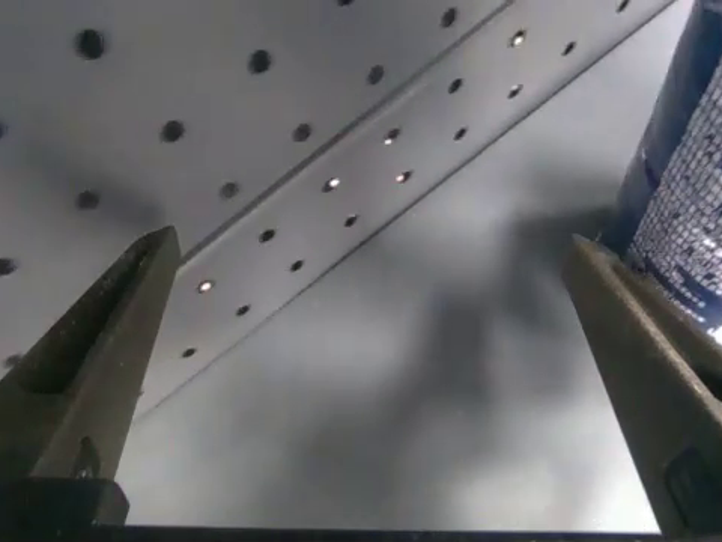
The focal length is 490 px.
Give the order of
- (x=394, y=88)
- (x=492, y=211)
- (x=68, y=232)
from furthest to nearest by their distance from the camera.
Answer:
(x=492, y=211) → (x=394, y=88) → (x=68, y=232)

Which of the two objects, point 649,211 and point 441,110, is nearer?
point 649,211

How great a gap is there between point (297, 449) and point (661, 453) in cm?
11.1

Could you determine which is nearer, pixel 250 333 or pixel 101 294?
pixel 101 294

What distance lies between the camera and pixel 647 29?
205 millimetres

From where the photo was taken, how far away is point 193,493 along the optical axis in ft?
0.546

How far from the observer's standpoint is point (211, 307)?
16.9cm

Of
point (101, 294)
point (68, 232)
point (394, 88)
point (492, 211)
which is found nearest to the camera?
point (101, 294)

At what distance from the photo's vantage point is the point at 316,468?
164 millimetres

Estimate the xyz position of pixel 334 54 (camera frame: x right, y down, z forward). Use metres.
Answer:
(-0.007, -0.057, 0.130)

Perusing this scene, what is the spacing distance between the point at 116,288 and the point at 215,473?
0.315 feet

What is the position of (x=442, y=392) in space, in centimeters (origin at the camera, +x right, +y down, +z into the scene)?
(2.7, 4.0, 16.6)

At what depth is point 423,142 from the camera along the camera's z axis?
177 millimetres

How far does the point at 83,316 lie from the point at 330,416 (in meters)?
0.099

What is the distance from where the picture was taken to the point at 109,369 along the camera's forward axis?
0.282ft

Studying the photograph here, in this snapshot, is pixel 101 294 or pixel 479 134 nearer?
pixel 101 294

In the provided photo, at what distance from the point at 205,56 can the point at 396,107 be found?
0.067 metres

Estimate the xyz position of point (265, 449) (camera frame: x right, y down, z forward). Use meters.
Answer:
(-0.034, 0.062, 0.169)

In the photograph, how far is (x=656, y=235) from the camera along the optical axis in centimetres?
11.1

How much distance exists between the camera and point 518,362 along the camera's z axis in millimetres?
165

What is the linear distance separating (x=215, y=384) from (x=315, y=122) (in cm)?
10.3

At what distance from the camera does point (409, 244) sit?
188 mm

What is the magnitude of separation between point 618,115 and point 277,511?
0.192 meters
